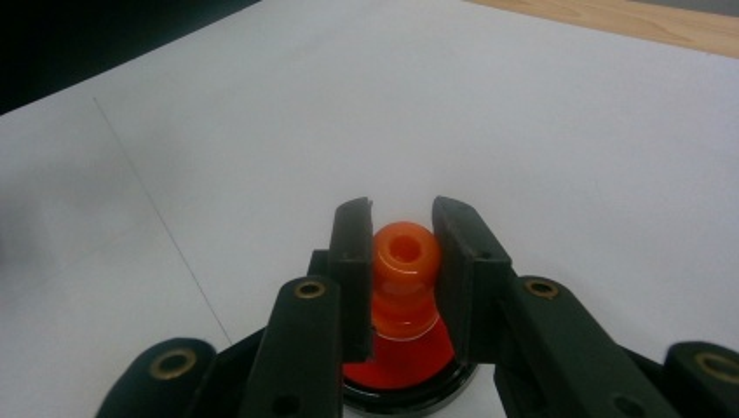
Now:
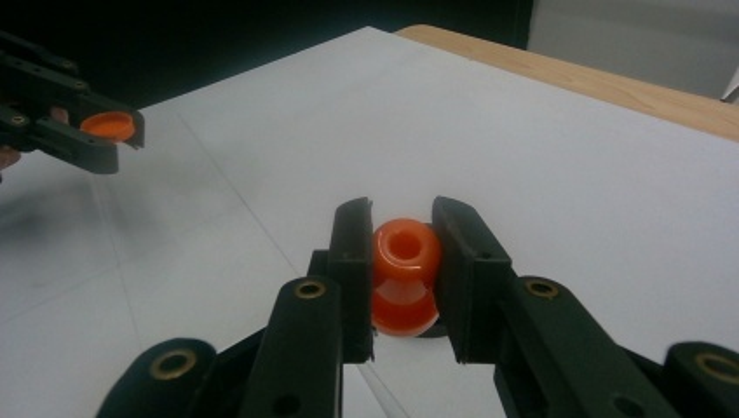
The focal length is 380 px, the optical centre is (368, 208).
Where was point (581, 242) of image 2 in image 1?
[618, 245]
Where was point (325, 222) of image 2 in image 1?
[260, 235]
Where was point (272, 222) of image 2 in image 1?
[192, 239]
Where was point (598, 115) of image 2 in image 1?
[621, 56]
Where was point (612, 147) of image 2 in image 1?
[646, 98]
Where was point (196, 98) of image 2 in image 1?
[116, 76]
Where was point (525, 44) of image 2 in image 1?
out of view
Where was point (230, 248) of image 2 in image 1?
[134, 282]
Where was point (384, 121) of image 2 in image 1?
[342, 86]
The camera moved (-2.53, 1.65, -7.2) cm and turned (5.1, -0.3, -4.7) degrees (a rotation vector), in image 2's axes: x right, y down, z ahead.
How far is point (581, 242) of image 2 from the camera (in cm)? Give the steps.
Same point in image 1: (618, 245)
Lens distortion: small
Without the rotation = (618, 245) rotated by (-5.1, 0.3, 4.7) degrees = (619, 301)
Shift in y = 301 - 242 = 59 px
Pixels from centre = 301 - 208 = 93 px
Depth = (focal length × move down - pixels from centre × move ahead) / shift = (380 × 1.65 - 93 × (-7.2)) / 59 = (627 - (-669.6)) / 59 = 1296.6 / 59 = 22.0 cm
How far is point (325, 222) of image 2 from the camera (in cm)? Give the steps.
Same point in image 1: (260, 235)
Lens distortion: small
Without the rotation = (260, 235) rotated by (-5.1, 0.3, 4.7) degrees = (258, 260)
Shift in x = 258 - 325 = -67 px
Pixels from centre = 258 - 368 = -110 px
Depth = (focal length × move right - pixels from centre × move ahead) / shift = (380 × (-2.53) - (-110) × (-7.2)) / (-67) = (-961.4 - 792) / (-67) = -1753.4 / (-67) = 26.2 cm
